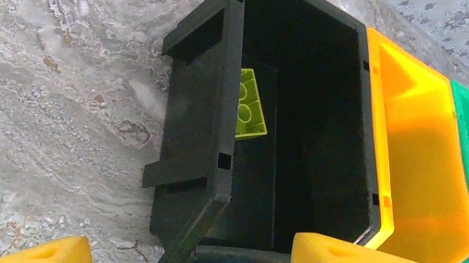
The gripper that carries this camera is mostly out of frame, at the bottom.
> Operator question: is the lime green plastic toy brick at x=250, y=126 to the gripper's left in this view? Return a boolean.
False
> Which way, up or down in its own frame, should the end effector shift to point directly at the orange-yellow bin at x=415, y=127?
Down
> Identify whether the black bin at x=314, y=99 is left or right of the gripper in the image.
Right
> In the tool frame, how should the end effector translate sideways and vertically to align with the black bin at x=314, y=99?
3.6 inches right, 1.2 inches down
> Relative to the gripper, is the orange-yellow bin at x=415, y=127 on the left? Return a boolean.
False
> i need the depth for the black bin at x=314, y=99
10.3 inches
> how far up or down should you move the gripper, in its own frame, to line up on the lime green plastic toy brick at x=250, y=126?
1.7 inches down
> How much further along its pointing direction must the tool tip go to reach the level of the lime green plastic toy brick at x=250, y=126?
6.3 inches
